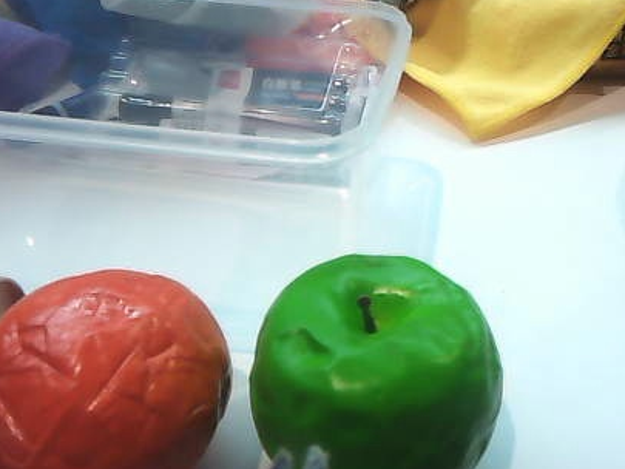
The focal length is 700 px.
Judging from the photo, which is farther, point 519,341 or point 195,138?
point 519,341

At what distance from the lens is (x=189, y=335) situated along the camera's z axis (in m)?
0.213

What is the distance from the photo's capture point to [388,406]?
183 mm

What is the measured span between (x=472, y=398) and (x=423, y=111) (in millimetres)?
286

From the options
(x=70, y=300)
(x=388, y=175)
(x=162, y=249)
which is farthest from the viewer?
(x=388, y=175)

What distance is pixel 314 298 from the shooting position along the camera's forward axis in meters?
0.210

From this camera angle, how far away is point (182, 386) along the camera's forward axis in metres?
0.206

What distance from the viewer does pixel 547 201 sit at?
14.50 inches

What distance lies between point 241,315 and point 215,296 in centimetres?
1.7

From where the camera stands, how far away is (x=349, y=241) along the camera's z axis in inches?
13.64

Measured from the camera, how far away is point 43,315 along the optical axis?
0.208 m

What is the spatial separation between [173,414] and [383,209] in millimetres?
191

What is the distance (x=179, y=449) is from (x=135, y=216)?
185 mm

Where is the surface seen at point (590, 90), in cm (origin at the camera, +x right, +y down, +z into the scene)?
(19.2, -10.0, 46.8)

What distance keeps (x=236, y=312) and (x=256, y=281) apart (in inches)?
0.83

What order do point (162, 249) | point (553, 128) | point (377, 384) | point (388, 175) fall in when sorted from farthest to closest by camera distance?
point (553, 128) → point (388, 175) → point (162, 249) → point (377, 384)

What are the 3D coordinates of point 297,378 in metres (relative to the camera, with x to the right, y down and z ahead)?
(-0.004, 0.039, 0.192)

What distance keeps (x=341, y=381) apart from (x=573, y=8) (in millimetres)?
349

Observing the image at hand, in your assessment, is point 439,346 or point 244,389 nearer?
point 439,346

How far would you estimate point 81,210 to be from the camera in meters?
0.374

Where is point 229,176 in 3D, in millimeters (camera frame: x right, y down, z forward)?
(-46, -32, 394)

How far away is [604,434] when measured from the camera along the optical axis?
0.829ft

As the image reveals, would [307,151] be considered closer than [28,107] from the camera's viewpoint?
Yes
